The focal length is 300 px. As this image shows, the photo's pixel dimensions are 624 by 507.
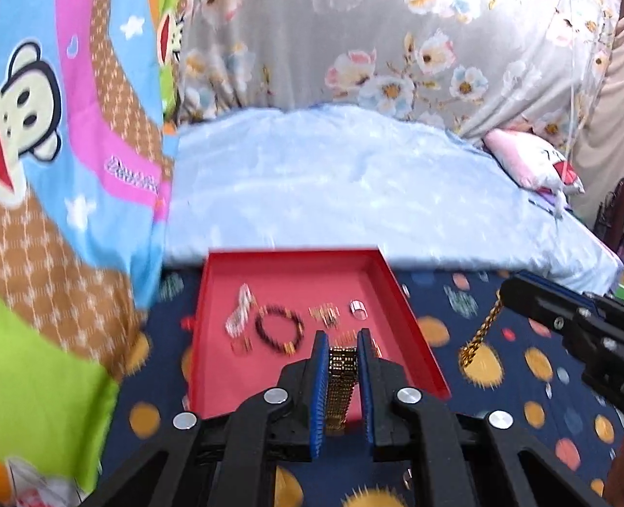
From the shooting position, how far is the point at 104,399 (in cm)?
23.6

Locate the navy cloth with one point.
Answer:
(512, 406)

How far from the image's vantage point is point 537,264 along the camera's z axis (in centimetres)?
48.7

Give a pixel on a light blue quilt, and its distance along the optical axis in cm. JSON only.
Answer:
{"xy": [341, 187], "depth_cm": 60.7}

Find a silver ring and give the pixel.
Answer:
(358,309)

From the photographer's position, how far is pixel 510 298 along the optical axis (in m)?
0.13

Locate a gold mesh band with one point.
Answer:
(341, 382)

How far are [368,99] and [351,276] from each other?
0.88 metres

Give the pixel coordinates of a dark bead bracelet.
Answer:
[279,328]

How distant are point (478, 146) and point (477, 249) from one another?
84.3cm

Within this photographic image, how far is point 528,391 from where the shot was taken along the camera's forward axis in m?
0.28

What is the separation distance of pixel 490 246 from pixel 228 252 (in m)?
0.47

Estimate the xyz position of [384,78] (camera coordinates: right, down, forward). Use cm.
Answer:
(25.3, -65.5, 95.7)

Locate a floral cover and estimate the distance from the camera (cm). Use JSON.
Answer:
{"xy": [390, 31], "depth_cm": 81.4}

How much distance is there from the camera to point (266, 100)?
40.06 inches

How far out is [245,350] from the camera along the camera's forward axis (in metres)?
0.32

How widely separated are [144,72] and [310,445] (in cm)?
74.5

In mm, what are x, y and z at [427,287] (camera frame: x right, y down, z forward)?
(179, 53, 437)

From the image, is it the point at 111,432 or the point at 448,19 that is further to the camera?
the point at 448,19

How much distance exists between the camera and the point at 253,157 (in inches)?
27.45

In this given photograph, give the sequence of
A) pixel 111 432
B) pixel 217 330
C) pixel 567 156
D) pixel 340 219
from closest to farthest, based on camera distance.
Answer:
1. pixel 111 432
2. pixel 217 330
3. pixel 340 219
4. pixel 567 156

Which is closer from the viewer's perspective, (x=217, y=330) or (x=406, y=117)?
(x=217, y=330)

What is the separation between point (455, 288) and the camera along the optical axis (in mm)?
443
